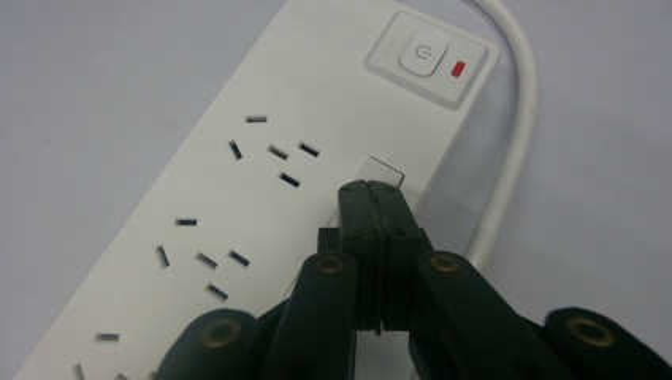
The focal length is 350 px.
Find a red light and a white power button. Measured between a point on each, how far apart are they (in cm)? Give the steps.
Red light: pixel (460, 64), depth: about 12.1 cm
White power button: pixel (428, 45), depth: about 12.4 cm
Gap across the image: about 1.3 cm
Depth gap = 12.4 - 12.1 = 0.3 cm
Straight-line distance = sqrt(gap across the image^2 + depth gap^2) = sqrt(1.3^2 + 0.3^2) = 1.3 cm
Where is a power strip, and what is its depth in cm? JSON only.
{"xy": [341, 106], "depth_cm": 12.3}
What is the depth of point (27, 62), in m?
0.17
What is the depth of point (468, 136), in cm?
14.3
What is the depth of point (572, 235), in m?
0.13
